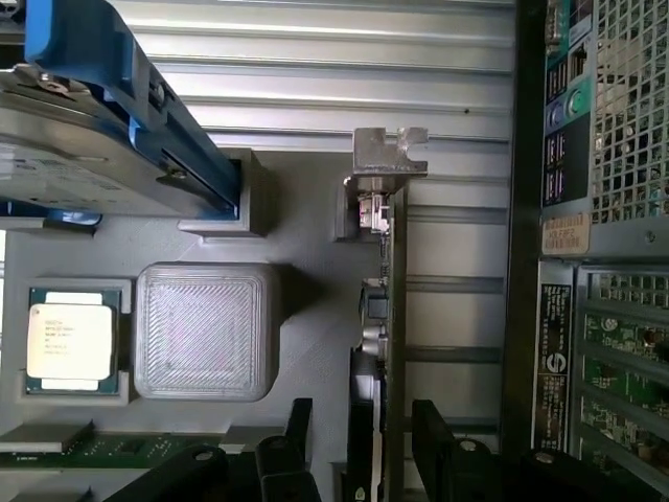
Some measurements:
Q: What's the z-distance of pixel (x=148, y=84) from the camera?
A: 9.1 centimetres.
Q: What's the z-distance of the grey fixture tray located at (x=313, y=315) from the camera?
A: 22.1 centimetres.
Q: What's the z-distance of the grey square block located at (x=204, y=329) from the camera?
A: 8.1 centimetres.
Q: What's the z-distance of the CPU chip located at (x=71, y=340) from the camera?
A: 20.2 centimetres.
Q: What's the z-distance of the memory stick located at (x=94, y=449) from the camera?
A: 20.1 centimetres.
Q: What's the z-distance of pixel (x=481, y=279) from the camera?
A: 22.7 centimetres.
